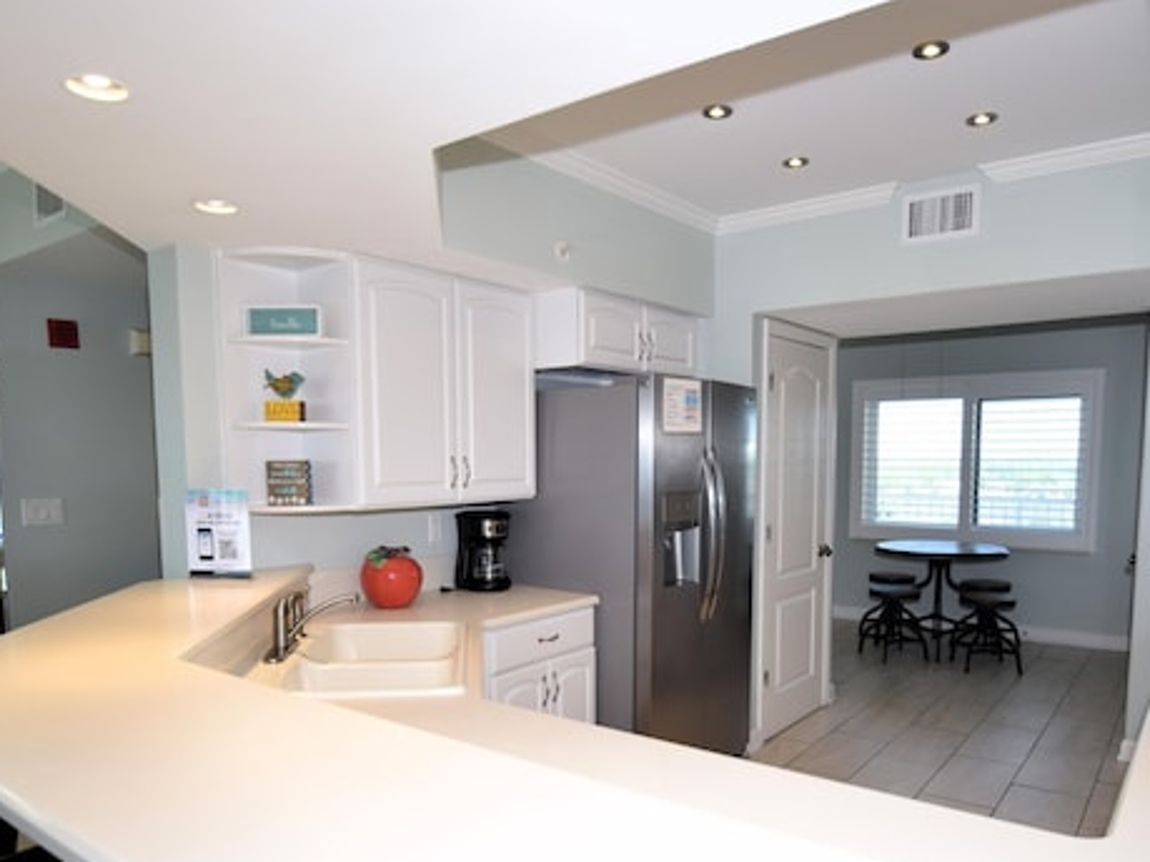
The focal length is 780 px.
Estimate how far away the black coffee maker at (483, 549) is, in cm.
331.2
